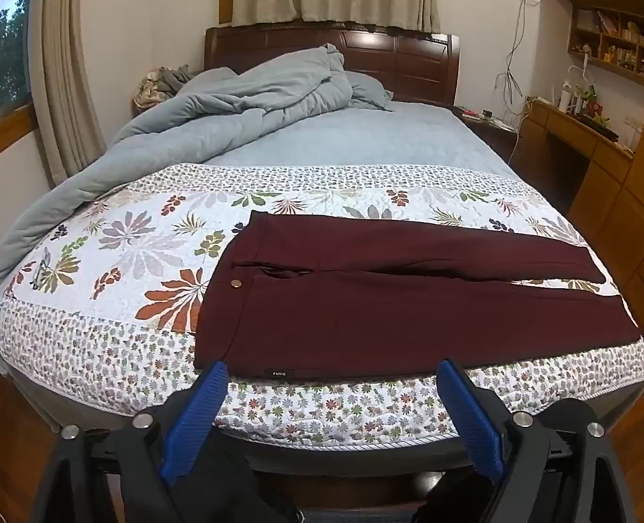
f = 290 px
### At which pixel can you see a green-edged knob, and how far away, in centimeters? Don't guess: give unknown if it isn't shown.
unknown

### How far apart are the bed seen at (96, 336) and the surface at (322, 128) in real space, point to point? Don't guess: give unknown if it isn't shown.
113.6 centimetres

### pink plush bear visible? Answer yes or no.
no

